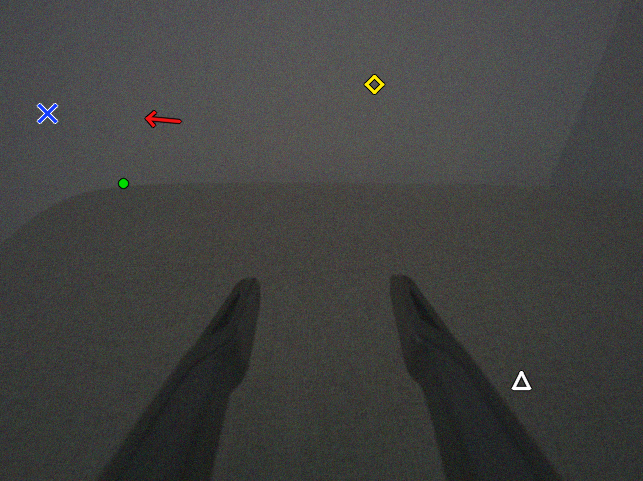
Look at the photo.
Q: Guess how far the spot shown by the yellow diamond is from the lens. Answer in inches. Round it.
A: 23 inches
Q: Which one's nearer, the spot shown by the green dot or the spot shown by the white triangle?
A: The spot shown by the white triangle
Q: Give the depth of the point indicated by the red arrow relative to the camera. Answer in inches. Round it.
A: 24 inches
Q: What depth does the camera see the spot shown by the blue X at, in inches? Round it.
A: 23 inches
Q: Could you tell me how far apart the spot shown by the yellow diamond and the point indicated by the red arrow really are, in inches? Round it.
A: 17 inches
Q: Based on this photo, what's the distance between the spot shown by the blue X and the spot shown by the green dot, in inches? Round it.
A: 7 inches
